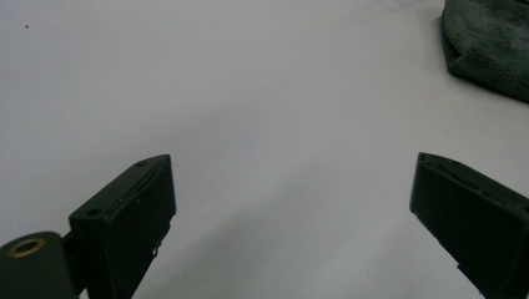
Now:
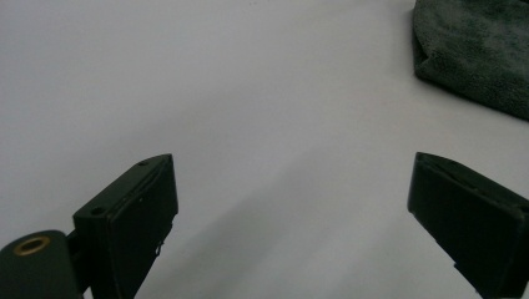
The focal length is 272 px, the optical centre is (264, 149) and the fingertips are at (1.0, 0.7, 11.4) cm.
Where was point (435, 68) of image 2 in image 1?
[470, 64]
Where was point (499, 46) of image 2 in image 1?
[525, 47]
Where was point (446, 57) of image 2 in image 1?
[480, 54]
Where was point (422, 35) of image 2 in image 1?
[454, 36]
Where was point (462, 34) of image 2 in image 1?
[490, 36]
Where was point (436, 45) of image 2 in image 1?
[470, 43]
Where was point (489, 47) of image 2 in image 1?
[517, 48]
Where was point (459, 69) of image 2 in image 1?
[492, 64]
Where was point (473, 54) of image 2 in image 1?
[503, 52]
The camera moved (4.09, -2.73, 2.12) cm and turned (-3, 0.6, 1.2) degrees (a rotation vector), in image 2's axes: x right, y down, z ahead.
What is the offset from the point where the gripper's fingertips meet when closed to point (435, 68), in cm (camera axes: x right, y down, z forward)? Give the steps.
In image 1: (470, 64)
Lens distortion: small
Without the rotation = (470, 64) rotated by (3, -0.6, -1.2) degrees = (467, 44)
Shift in x = 467 − 435 = 32 px
Pixels from centre = 467 − 264 = 203 px
Depth = (focal length × move right − pixels from centre × move ahead) ÷ shift = (272 × 4.09 − 203 × 2.12) ÷ 32 = (1112.48 − 430.36) ÷ 32 = 682.12 ÷ 32 = 21.3 cm
Right of the camera ≈ 13.6 cm
Down from the camera ≈ -6.4 cm
From the fingertips = (right, down, depth) − fingertips = (13.6, -6.4, 21.3) − (1.0, 0.7, 11.4) = (12.6, -7.1, 9.9) cm
Between the fingers? no
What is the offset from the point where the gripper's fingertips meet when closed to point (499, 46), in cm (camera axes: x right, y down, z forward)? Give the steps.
In image 1: (525, 47)
Lens distortion: small
Without the rotation = (525, 47) rotated by (3, -0.6, -1.2) degrees = (523, 26)
Shift in x = 523 − 499 = 24 px
Pixels from centre = 523 − 264 = 259 px
Depth = (focal length × move right − pixels from centre × move ahead) ÷ shift = (272 × 4.09 − 259 × 2.12) ÷ 24 = (1112.48 − 549.08) ÷ 24 = 563.4 ÷ 24 = 23.5 cm
Right of the camera ≈ 20.5 cm
Down from the camera ≈ -9.0 cm
From the fingertips = (right, down, depth) − fingertips = (20.5, -9.0, 23.5) − (1.0, 0.7, 11.4) = (19.5, -9.7, 12.1) cm
Between the fingers? no
